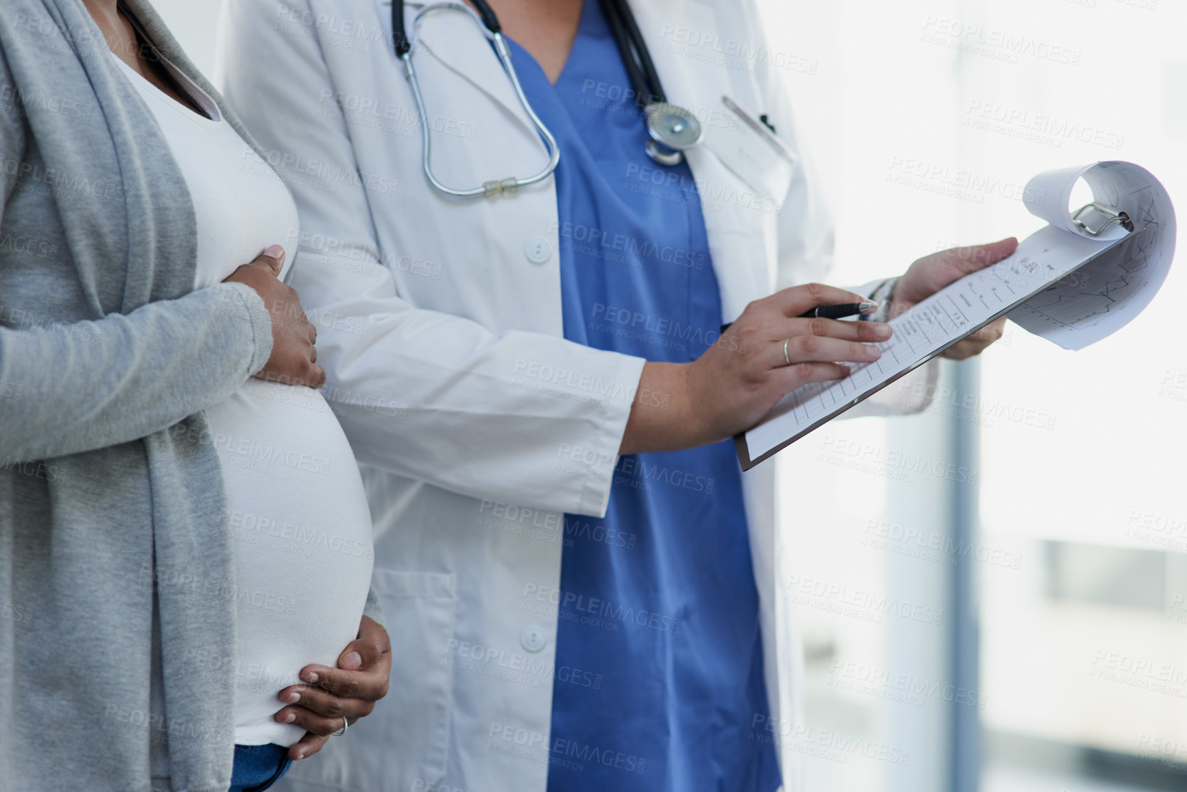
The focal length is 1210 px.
Prompt: How far does the spot at [430, 63] lie from the point of view of this shot? Reply in plain English.
Response: 0.908 metres or so.

Prompt: Which of these is closer to the viewer: the spot at [89, 531] or the white paper on clipboard near [1020, 290]? Reply in plain English.
Response: The spot at [89, 531] is closer to the camera.

Prompt: The spot at [737, 520] or the white maternity top near [269, 449], farther from camera? Reply in plain English.
Response: It would be the spot at [737, 520].

Prompt: How far is the black pen near [831, 311] from me, looking through this camera? Reply in plain English.
Response: I'd say 0.817 metres.

Prompt: For this image, is the spot at [399, 435] less than 2 metres away from the camera?
Response: Yes.

Prompt: Measure the white paper on clipboard near [1020, 290] to the black pen near [831, 311], straight line. Reply in plain English.
Response: Around 0.121 metres, point to point.

